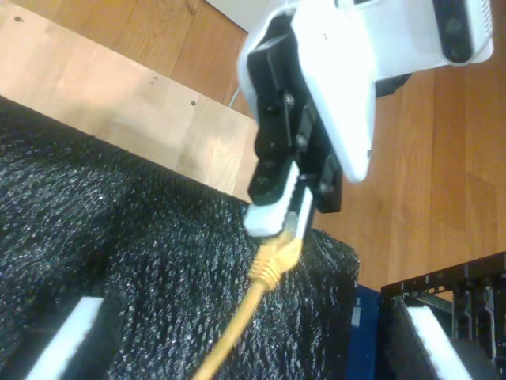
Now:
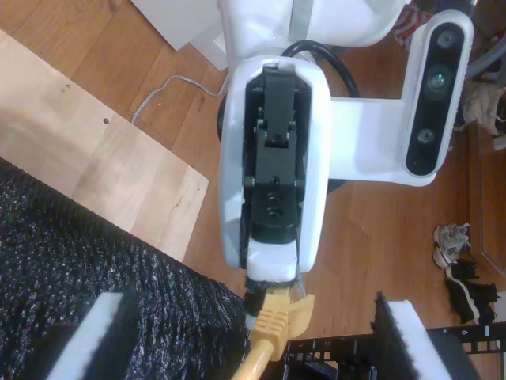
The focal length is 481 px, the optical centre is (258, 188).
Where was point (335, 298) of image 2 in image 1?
[464, 254]
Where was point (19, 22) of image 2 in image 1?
[114, 44]
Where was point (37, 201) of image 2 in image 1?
[143, 174]
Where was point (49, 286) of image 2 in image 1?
[165, 245]
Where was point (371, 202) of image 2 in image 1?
[489, 149]
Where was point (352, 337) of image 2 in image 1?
[464, 263]
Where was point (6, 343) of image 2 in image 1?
[137, 295]
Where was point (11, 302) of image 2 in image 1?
[136, 260]
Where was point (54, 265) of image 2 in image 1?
[167, 226]
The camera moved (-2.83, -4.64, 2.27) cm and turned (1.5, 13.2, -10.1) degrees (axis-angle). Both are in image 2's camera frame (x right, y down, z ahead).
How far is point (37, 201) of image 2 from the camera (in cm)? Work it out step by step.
Match in image 1: (143, 174)
Lens distortion: small
Without the rotation = (143, 174) rotated by (-1.5, -13.2, 10.1) degrees = (21, 154)
Disparity in y = 154 - 201 = -47 px
Pixels from centre = 154 - 188 = -34 px
Depth = (focal length * move down - pixels from centre * move ahead) / disparity = (481 * (-4.64) - (-34) * 2.27) / (-47) = (-2231.84 - (-77.18)) / (-47) = -2154.66 / (-47) = 45.8 cm
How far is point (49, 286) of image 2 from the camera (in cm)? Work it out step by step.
Match in image 1: (165, 245)
Lens distortion: small
Without the rotation = (165, 245) rotated by (-1.5, -13.2, 10.1) degrees = (32, 234)
Disparity in y = 234 - 286 = -52 px
Pixels from centre = 234 - 188 = 46 px
Depth = (focal length * move down - pixels from centre * move ahead) / disparity = (481 * (-4.64) - 46 * 2.27) / (-52) = (-2231.84 - 104.42) / (-52) = -2336.26 / (-52) = 44.9 cm
